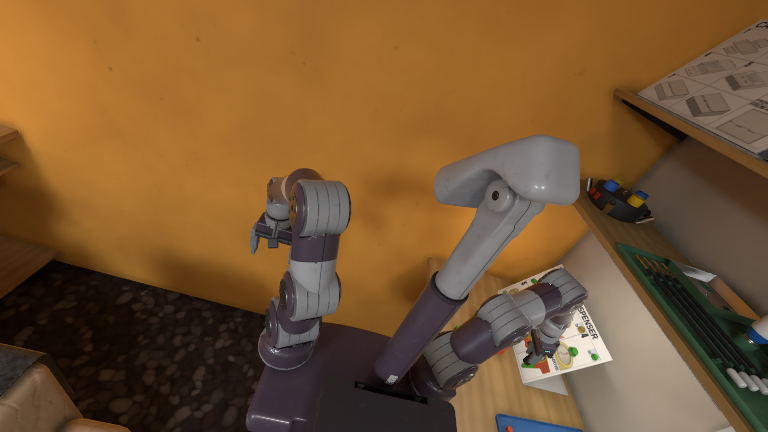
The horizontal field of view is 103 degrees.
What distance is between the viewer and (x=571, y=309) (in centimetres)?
69.2

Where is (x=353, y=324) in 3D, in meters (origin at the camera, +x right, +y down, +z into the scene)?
(-0.186, 0.660, 1.876)

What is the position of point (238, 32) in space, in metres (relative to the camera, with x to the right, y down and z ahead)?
(-0.457, -0.577, 0.969)

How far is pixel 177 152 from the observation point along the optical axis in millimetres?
1248

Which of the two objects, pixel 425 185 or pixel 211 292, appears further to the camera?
pixel 211 292

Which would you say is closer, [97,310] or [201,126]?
[201,126]

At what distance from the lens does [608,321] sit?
43.50 inches

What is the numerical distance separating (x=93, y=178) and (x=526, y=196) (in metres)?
1.789

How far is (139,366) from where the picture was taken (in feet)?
4.892

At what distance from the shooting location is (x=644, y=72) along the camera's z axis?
0.947 m

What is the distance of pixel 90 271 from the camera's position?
5.733 feet

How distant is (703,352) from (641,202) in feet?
1.629

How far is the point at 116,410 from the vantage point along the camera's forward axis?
134.6 centimetres

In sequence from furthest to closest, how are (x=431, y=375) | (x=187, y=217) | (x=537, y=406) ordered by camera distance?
(x=187, y=217) > (x=537, y=406) > (x=431, y=375)

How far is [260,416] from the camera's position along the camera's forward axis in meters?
0.614

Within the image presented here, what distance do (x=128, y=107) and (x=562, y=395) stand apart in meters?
1.930

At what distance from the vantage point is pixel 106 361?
1.464 meters

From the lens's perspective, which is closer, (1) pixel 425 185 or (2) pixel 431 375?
(2) pixel 431 375

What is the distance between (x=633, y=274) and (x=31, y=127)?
2125 mm

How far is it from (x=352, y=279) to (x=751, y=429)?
4.478ft

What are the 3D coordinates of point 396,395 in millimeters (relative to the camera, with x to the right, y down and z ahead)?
(21, 296, 508)

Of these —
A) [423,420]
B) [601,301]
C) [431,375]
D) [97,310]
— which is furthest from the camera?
[97,310]

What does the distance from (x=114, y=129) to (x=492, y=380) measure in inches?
67.38
